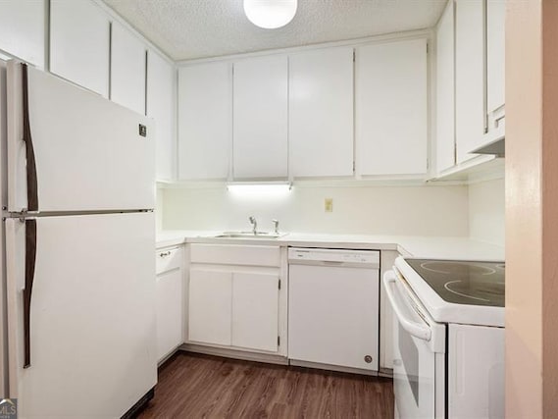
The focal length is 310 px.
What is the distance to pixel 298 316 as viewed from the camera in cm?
203

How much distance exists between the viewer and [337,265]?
197 cm

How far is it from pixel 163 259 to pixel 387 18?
209cm

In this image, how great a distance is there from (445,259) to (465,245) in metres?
0.60

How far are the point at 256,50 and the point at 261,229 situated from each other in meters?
1.41

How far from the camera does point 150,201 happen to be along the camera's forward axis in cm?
161

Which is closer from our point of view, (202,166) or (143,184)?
(143,184)

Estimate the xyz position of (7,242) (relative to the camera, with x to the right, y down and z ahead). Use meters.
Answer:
(-0.87, 0.11, 0.97)

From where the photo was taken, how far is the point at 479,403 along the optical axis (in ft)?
2.43

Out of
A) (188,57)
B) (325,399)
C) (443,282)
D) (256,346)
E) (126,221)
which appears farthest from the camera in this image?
(188,57)

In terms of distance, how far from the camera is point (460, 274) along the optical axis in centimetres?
112

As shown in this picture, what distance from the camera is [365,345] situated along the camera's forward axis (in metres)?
1.93

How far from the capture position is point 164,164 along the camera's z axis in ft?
7.92

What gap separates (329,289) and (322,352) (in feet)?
1.34

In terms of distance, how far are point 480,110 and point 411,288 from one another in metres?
0.85

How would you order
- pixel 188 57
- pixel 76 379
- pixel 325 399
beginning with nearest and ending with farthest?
pixel 76 379
pixel 325 399
pixel 188 57

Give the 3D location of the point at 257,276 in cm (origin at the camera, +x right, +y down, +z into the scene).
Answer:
(-15, 45, 209)

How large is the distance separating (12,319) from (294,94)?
2.06 metres

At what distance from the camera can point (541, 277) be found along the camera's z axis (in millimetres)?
518

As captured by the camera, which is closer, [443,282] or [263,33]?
[443,282]

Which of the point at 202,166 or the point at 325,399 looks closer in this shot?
the point at 325,399

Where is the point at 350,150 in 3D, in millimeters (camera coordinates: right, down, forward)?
(514, -425, 2255)

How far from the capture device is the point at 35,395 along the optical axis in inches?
40.7
